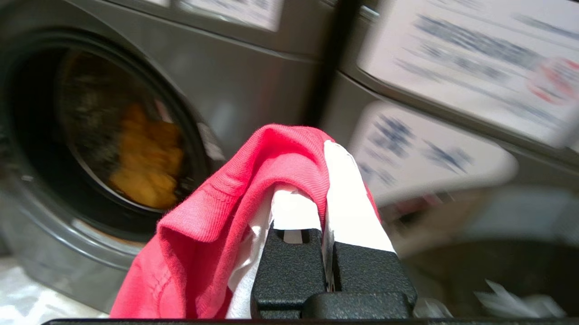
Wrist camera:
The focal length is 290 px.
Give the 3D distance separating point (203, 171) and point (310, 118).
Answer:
approx 0.193 m
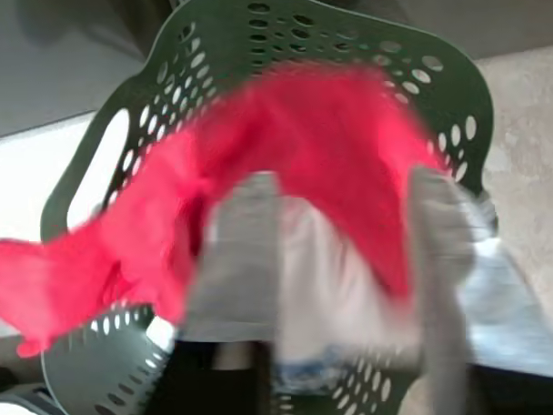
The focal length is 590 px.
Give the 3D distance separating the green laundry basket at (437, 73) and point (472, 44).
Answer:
approx 0.203 m
